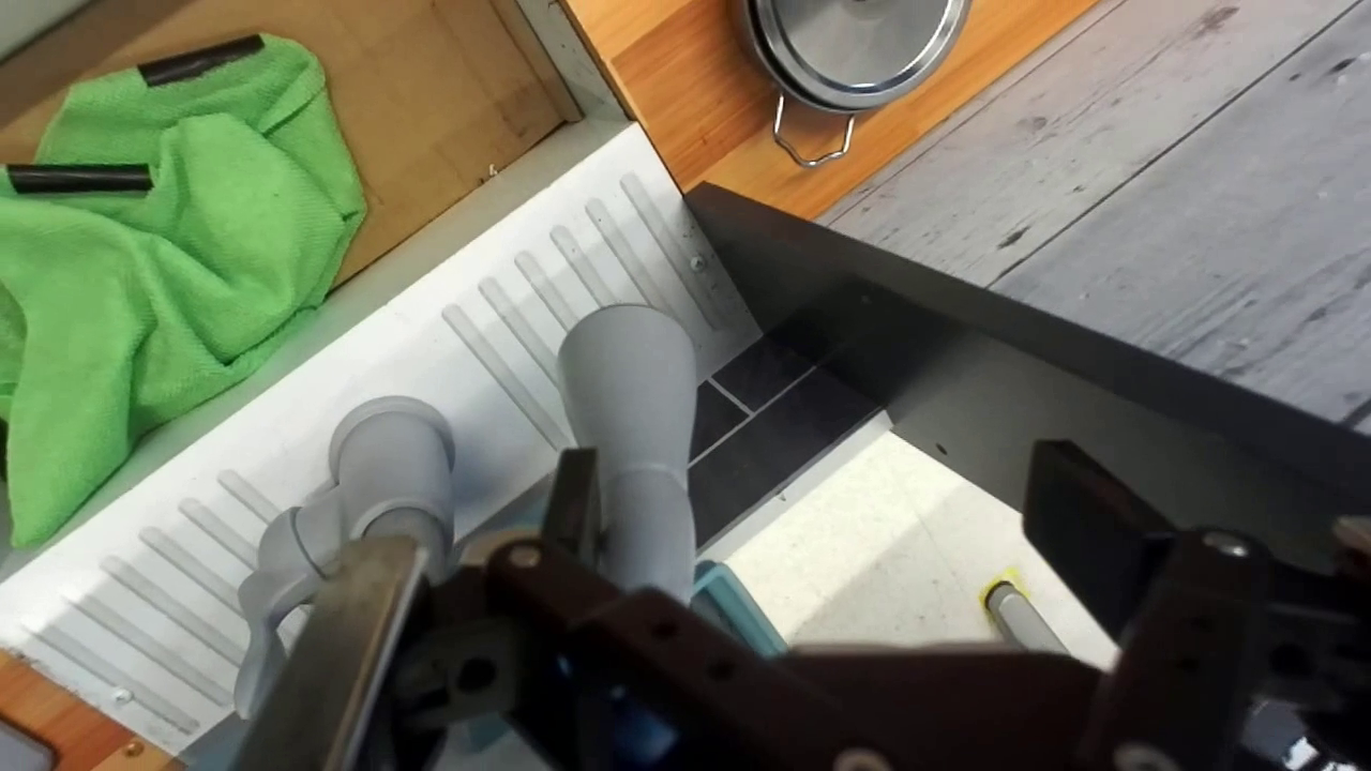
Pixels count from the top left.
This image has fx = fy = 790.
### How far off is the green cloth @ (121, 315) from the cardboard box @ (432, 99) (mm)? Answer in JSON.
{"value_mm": 168}

